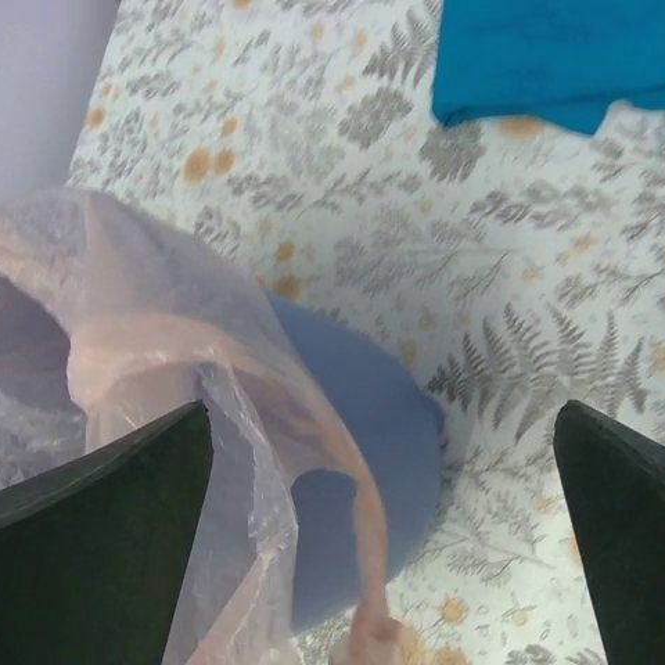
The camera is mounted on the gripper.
Prompt: How far left or right of the fingertips is the bright blue cloth at [541, 58] (mm)? Answer in JSON. Positive means right.
Response: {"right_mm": 116}

Prompt: Still short of the bright blue cloth at [541, 58] after the jaws advance 600 mm straight ahead? Answer in JSON.
Response: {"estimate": false}

